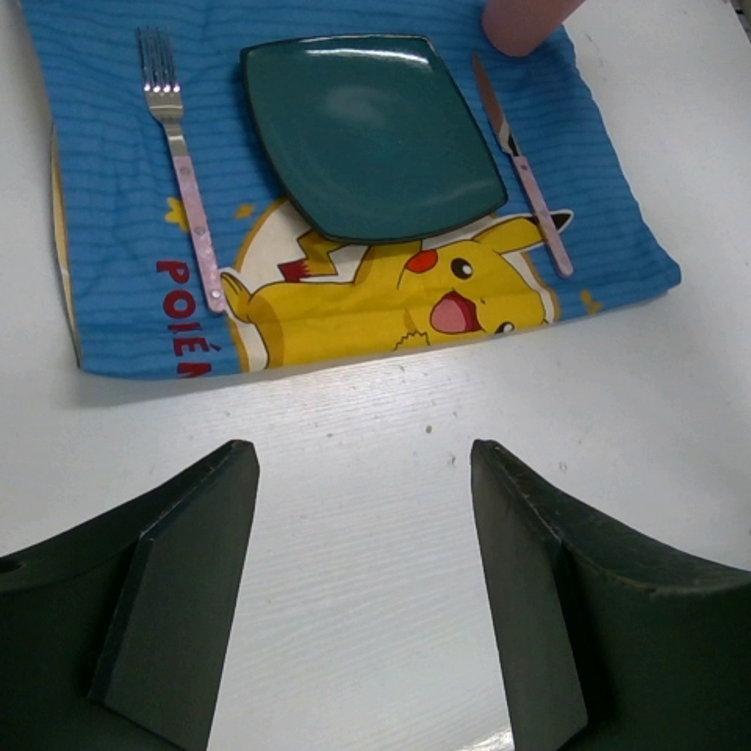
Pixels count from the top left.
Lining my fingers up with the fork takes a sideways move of 14.6 centimetres to the left.
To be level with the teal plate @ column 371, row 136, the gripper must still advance 35.9 centimetres.
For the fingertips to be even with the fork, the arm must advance 34.0 centimetres.
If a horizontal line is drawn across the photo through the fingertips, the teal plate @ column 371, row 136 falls above it.
